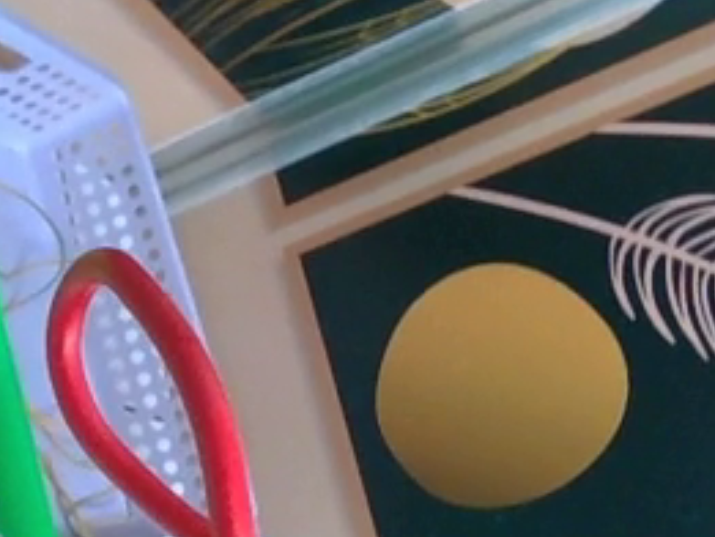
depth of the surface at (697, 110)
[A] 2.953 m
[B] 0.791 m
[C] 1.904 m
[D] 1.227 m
[B]
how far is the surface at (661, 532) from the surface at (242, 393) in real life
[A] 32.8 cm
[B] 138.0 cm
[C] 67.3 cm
[A]
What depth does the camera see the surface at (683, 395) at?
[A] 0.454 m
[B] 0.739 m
[B]
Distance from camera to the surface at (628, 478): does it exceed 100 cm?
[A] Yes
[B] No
[B]
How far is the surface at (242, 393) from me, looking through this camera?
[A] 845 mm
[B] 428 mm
[A]
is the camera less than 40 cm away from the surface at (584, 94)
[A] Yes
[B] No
[B]
